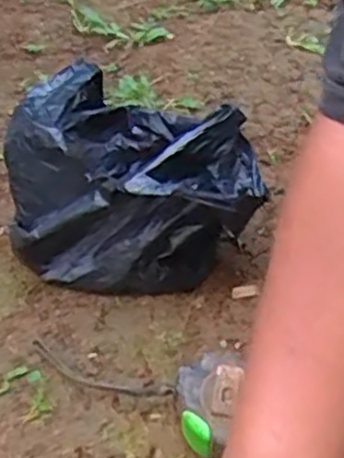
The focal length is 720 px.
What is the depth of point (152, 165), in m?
0.514
